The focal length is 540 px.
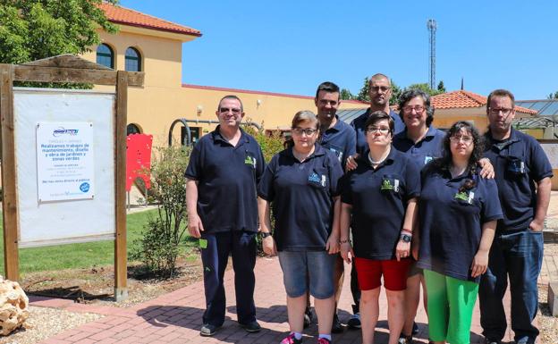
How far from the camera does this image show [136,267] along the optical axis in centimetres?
739

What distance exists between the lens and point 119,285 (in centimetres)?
579

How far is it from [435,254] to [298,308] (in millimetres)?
1249

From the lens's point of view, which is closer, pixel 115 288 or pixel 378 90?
pixel 378 90

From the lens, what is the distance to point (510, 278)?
443 centimetres

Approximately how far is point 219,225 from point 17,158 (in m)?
2.20

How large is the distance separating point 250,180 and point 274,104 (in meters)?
22.4

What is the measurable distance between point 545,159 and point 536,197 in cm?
31

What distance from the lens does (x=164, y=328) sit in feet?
16.2

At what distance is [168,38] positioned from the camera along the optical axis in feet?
78.9

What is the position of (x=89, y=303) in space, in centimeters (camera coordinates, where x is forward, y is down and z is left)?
(573, 140, 202)

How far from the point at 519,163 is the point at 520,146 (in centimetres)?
15

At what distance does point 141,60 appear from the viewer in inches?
923

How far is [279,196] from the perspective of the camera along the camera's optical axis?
425 cm

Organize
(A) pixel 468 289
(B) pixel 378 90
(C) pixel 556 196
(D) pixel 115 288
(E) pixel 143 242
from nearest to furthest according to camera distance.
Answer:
(A) pixel 468 289
(B) pixel 378 90
(D) pixel 115 288
(E) pixel 143 242
(C) pixel 556 196

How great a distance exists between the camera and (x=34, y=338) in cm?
464

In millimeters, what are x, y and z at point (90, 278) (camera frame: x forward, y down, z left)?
(6969, 1378, 2437)

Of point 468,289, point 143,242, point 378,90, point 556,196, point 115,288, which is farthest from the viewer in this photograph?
point 556,196

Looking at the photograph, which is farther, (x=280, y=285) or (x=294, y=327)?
(x=280, y=285)

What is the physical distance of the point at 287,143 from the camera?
4527 mm

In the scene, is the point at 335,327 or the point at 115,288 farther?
the point at 115,288

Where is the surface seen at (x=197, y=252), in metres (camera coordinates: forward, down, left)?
(8.91, 1.33, 1.35)

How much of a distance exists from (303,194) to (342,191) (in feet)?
1.00
